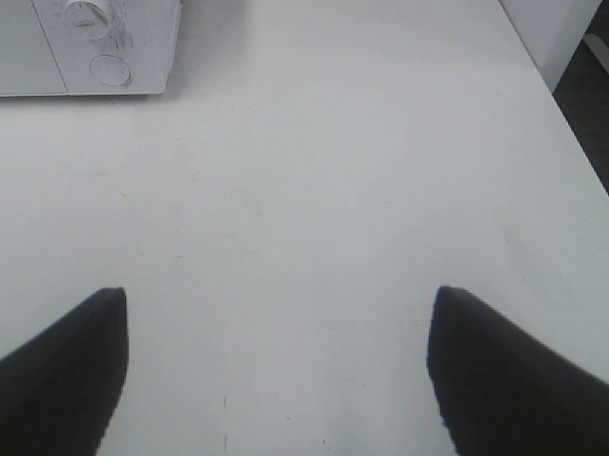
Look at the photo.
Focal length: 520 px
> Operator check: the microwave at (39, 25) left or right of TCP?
Left
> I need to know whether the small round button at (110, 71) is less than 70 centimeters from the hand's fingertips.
Yes
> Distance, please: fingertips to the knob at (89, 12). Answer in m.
0.38 meters
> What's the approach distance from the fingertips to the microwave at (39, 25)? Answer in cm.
37 centimeters
